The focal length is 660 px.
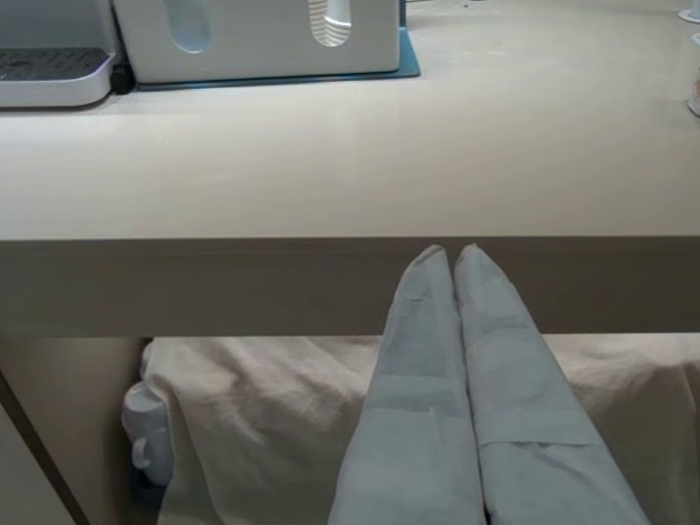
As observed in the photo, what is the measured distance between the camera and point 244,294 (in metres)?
0.51

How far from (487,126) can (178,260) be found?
30.2 centimetres

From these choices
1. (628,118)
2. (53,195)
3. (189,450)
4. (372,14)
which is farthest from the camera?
(189,450)

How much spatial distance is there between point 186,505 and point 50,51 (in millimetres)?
541

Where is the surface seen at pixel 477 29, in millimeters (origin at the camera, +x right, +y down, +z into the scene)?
(160, -288, 827)

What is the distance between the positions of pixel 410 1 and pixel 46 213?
60.6 centimetres

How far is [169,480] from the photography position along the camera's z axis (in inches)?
32.26

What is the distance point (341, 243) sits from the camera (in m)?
0.47

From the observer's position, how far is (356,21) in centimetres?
67.7

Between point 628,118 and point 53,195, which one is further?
point 628,118

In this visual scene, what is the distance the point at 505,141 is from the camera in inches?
22.88

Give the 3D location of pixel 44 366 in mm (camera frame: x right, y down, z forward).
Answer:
(-301, 105, 669)

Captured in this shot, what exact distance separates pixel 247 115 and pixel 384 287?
9.87 inches

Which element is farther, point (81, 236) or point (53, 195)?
point (53, 195)

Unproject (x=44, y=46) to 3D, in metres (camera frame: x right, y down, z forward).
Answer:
(-0.322, -0.228, 0.740)

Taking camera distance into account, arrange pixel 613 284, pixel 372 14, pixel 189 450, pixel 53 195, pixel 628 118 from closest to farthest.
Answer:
1. pixel 613 284
2. pixel 53 195
3. pixel 628 118
4. pixel 372 14
5. pixel 189 450

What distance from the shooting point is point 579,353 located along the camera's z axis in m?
0.77

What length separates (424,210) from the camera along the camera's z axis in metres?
0.49

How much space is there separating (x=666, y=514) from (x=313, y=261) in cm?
56.1

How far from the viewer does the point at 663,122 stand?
0.60 m

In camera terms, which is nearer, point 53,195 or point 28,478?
point 53,195

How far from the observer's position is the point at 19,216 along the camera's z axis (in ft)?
1.69

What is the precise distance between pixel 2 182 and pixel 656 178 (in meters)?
0.53
